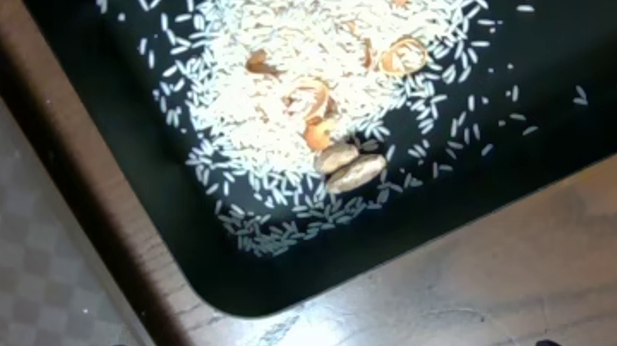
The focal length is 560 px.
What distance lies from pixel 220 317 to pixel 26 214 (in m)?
0.097

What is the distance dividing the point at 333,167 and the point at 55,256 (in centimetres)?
13.1

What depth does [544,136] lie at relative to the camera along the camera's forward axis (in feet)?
0.753

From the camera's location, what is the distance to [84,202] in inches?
9.76

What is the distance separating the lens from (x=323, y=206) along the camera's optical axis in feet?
0.788

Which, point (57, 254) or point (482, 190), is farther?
point (57, 254)

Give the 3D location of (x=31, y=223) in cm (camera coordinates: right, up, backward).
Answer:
(-12.2, -2.2, -24.7)

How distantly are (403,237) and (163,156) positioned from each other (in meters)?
0.102

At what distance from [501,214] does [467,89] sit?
0.190 feet

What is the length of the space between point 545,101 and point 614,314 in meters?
0.106

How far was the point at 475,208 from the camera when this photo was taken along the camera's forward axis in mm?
208

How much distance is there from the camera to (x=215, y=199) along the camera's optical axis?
241mm

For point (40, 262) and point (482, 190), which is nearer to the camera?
point (482, 190)

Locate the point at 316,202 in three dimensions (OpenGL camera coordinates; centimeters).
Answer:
(0.4, -1.3, -24.0)

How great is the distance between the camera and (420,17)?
8.69 inches

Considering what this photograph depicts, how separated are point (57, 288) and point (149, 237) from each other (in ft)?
0.161

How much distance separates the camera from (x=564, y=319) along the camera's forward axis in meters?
0.251

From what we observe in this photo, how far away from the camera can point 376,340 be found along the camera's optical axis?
0.256 meters

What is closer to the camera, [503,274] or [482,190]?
[482,190]

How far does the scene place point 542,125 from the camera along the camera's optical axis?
230mm

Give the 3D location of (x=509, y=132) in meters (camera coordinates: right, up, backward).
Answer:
(0.084, 0.017, -0.231)
